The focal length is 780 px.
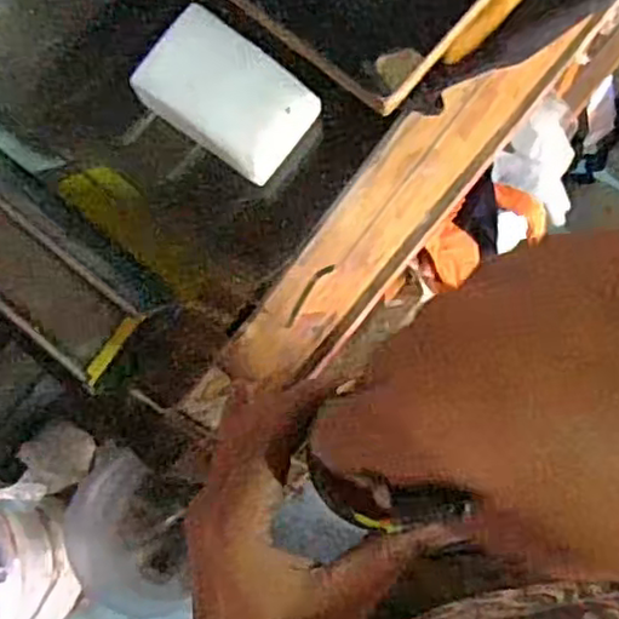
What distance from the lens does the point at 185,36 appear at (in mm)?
435

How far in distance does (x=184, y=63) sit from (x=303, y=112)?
70 millimetres

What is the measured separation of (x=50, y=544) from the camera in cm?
117.4

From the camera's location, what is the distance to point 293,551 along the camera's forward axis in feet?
1.03

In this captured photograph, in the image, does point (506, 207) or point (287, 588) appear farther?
point (506, 207)

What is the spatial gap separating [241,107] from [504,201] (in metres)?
0.65

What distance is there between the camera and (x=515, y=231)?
39.89 inches

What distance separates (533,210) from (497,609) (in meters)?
0.72

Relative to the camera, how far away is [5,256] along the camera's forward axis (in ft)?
1.38

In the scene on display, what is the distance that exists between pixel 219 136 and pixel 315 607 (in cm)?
24.6

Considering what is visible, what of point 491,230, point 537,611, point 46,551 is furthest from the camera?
point 46,551

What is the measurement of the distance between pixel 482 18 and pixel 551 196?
652mm

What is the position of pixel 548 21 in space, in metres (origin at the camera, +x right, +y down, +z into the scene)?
(0.140, -0.170, 0.466)

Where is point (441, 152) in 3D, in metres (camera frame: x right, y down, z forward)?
(0.094, -0.113, 0.564)

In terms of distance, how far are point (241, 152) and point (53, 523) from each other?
0.96m

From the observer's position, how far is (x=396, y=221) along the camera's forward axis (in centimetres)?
57.3

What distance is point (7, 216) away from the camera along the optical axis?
1.381ft

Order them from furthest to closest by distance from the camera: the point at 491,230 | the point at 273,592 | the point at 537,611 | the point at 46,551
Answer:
the point at 46,551, the point at 491,230, the point at 537,611, the point at 273,592

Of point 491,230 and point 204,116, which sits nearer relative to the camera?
point 204,116

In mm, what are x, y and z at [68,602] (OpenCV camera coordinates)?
(-391, 476, 1261)

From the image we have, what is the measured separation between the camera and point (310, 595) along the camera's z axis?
1.028 ft

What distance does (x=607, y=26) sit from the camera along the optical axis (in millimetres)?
1046

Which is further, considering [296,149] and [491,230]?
[491,230]
